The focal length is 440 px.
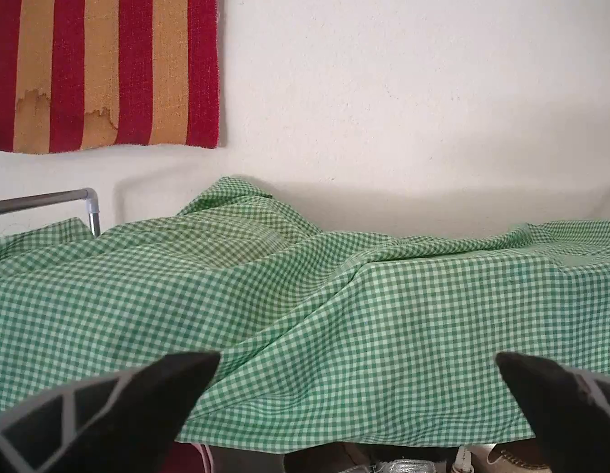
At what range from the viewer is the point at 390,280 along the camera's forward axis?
32.7 centimetres

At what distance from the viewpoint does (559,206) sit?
26.49 inches

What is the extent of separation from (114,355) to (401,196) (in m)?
0.477

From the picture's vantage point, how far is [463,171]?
66.2 cm

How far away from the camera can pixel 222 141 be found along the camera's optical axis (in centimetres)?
64.5

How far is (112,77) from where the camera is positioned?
0.627 metres

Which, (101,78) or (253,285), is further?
(101,78)

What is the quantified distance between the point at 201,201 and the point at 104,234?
0.201 meters

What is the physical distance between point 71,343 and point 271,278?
0.146m

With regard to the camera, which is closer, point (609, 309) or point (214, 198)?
point (609, 309)

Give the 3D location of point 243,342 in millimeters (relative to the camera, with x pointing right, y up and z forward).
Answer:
(-45, -76, 317)

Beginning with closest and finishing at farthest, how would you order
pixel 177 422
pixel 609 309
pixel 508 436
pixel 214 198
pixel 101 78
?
pixel 177 422 → pixel 609 309 → pixel 508 436 → pixel 214 198 → pixel 101 78

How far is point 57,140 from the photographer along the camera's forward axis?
621mm

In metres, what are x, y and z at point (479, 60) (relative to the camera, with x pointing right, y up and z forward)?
(0.267, 0.275, 0.647)

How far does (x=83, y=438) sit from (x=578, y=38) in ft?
2.738

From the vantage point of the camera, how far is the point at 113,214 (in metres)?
0.648

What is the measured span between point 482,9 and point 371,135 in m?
0.269

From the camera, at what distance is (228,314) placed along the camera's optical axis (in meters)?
0.323

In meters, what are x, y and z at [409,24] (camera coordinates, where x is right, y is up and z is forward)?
(0.153, 0.320, 0.639)

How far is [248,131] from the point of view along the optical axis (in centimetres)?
64.5

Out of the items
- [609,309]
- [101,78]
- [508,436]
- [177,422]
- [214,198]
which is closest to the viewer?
[177,422]

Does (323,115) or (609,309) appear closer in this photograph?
(609,309)

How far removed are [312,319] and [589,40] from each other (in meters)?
0.690
